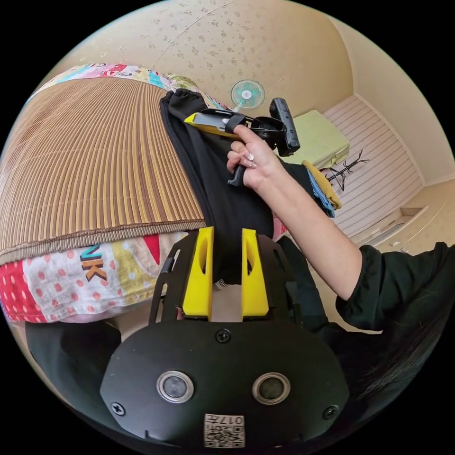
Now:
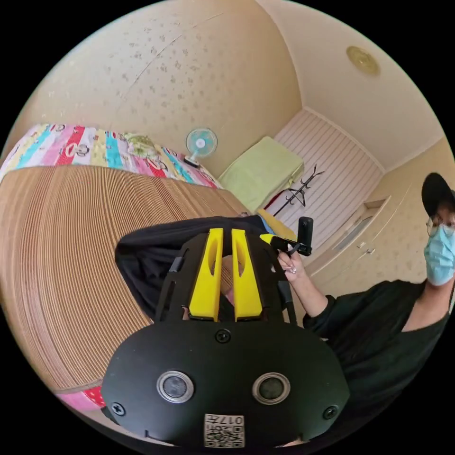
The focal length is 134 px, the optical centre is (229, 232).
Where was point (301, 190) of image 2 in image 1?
[342, 173]
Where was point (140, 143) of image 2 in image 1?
[184, 81]
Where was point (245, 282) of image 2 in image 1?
moved
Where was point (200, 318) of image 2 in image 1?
on the gripper
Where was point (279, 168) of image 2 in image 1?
[324, 142]
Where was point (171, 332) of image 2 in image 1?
on the gripper
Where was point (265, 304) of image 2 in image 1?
on the gripper
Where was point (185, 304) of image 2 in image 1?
on the gripper
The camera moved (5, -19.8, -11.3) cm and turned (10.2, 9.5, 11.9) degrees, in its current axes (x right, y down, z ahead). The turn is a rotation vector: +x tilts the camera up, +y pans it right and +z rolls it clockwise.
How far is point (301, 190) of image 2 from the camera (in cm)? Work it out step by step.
Same point in image 1: (342, 173)
Lens distortion: too large to triangulate
Estimated depth: about 193.5 cm
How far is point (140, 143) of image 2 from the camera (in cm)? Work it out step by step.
Same point in image 1: (184, 81)
Lens distortion: too large to triangulate
Estimated depth: about 74.5 cm
